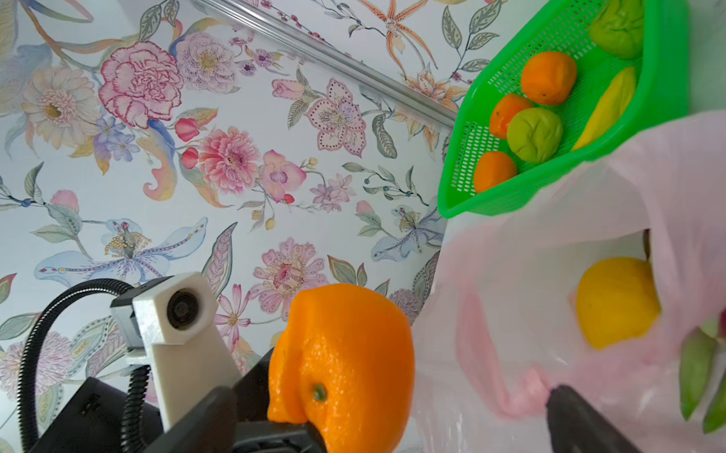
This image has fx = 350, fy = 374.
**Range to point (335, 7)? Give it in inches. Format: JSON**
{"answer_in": 27.2}

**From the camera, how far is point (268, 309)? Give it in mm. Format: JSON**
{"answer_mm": 727}

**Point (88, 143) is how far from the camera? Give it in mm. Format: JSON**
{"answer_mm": 684}

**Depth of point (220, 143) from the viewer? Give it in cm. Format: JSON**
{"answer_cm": 74.4}

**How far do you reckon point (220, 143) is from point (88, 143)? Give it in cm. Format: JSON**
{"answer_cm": 22.3}

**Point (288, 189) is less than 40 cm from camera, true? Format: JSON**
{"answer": false}

